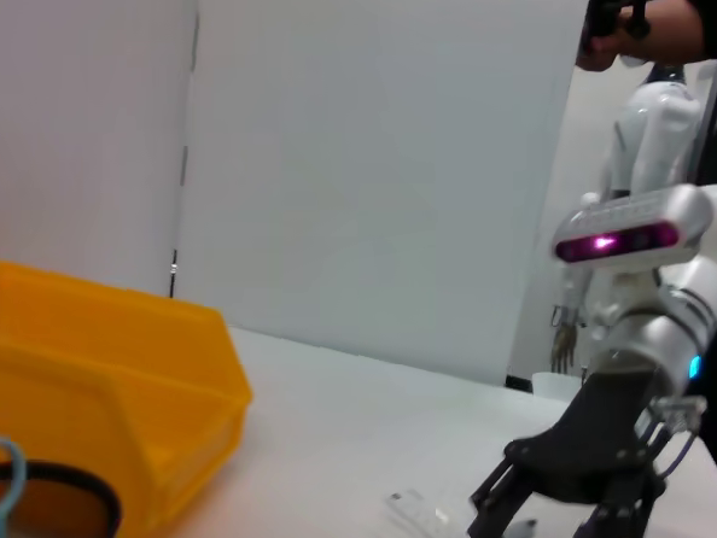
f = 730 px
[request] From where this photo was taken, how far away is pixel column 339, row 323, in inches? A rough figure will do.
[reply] 33
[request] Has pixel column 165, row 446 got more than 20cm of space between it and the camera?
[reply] yes
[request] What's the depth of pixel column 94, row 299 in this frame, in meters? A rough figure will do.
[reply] 0.55
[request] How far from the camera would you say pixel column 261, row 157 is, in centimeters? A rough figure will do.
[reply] 82
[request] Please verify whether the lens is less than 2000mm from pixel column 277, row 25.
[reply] yes
